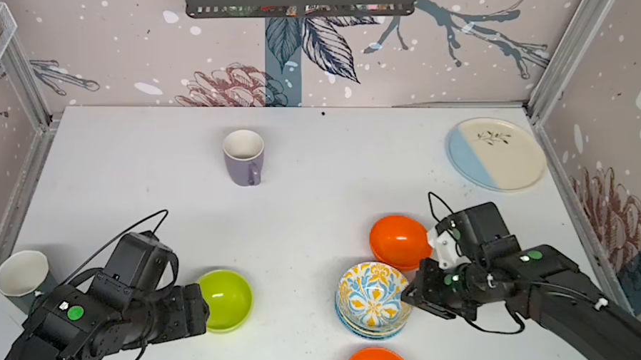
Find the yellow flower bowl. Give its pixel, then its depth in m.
(370, 332), 0.817 m
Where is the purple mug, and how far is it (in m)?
(243, 157), 1.023 m
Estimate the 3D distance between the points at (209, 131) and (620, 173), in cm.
84.8
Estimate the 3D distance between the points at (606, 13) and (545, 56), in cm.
17.4
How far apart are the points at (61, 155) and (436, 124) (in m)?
0.87
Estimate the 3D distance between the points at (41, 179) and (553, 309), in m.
0.99
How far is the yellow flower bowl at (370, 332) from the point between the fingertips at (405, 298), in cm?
8.1
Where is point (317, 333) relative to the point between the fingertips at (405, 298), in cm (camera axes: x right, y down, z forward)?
-13.7, 7.7, 5.5
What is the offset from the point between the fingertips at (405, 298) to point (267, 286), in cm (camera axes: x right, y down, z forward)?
-22.3, 0.9, 10.9
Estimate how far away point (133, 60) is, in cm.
117.4
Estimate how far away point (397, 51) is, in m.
1.19
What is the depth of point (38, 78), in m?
1.20
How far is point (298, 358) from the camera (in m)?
0.87
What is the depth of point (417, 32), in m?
1.16
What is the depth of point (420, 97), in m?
1.27
